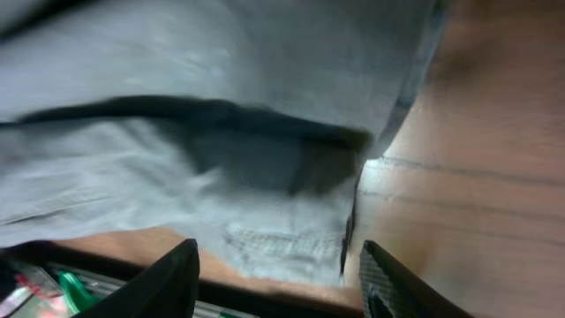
Input: How far from the camera would you say the grey cloth at pixel [242, 179] is, in centimeters?
Output: 14.5 centimetres
Input: Looking at the image, is the grey cloth at pixel [242, 179] situated on the gripper's left or right?
Output: left
